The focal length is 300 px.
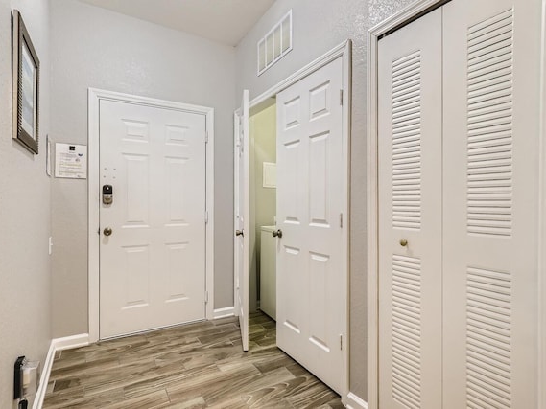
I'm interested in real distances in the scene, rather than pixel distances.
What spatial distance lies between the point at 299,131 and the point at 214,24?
5.01 ft

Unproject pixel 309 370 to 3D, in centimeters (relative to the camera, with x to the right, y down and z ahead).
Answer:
(25, 115, 209)

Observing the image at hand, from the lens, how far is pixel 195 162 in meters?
3.04

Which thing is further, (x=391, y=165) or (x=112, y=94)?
(x=112, y=94)

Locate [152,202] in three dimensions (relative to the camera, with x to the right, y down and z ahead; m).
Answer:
(-1.12, -0.02, 2.84)

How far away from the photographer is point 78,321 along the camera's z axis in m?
2.56

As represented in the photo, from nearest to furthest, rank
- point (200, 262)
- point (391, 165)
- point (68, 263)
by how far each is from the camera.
point (391, 165), point (68, 263), point (200, 262)

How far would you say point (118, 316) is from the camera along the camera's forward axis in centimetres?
271

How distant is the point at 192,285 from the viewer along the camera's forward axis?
3040mm

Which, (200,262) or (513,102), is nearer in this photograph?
(513,102)

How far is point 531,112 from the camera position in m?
0.99

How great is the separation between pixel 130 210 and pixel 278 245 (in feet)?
4.58

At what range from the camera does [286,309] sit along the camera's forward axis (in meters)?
2.35

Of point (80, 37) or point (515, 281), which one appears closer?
point (515, 281)

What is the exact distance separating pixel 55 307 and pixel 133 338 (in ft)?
2.20

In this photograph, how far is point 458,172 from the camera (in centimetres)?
120

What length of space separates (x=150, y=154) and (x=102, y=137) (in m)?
0.40

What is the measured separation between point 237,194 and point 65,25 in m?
2.01

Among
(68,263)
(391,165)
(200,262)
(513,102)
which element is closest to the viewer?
(513,102)

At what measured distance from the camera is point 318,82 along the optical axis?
6.46ft

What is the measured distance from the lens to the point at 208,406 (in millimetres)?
1769

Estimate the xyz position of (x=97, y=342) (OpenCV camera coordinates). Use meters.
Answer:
(-1.49, 1.17, 2.61)

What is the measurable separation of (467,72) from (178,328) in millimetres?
2937
